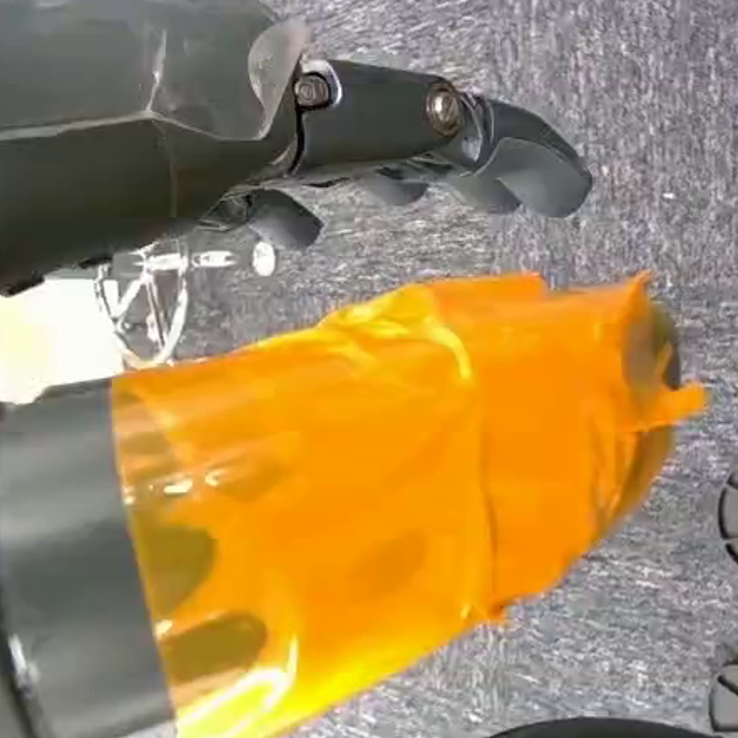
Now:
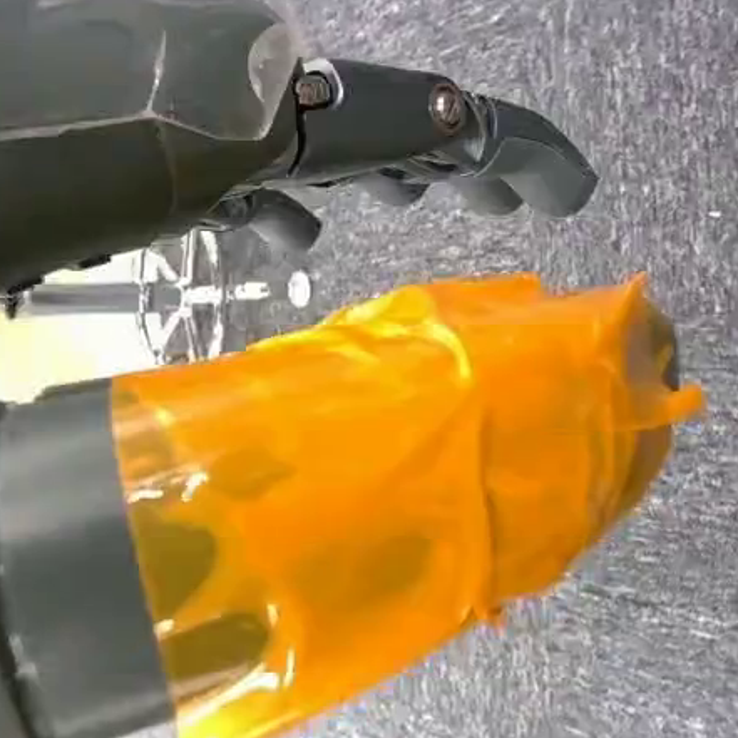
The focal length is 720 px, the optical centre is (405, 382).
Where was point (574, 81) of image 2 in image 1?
[540, 63]
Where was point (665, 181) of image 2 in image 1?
[623, 163]
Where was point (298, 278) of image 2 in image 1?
[263, 248]
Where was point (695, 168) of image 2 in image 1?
[651, 151]
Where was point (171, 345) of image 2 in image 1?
[131, 312]
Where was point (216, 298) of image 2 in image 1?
[181, 266]
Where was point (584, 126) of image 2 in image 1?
[548, 107]
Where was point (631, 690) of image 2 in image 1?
[581, 638]
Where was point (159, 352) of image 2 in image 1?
[118, 319]
